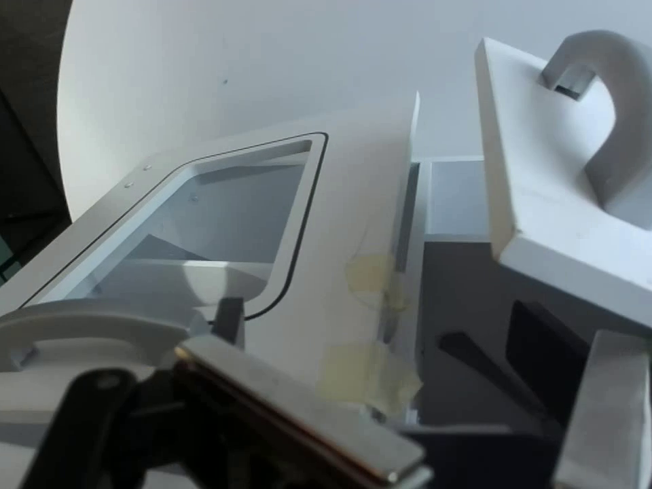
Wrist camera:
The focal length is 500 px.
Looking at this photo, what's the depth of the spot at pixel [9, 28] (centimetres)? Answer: 137.5 centimetres
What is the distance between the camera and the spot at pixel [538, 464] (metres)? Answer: 0.089 metres
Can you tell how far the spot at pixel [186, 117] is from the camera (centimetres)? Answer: 50.3 centimetres
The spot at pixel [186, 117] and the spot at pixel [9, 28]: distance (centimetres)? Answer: 126.6 centimetres
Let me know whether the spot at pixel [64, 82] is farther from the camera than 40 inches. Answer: no
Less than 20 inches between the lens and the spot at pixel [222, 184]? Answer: yes
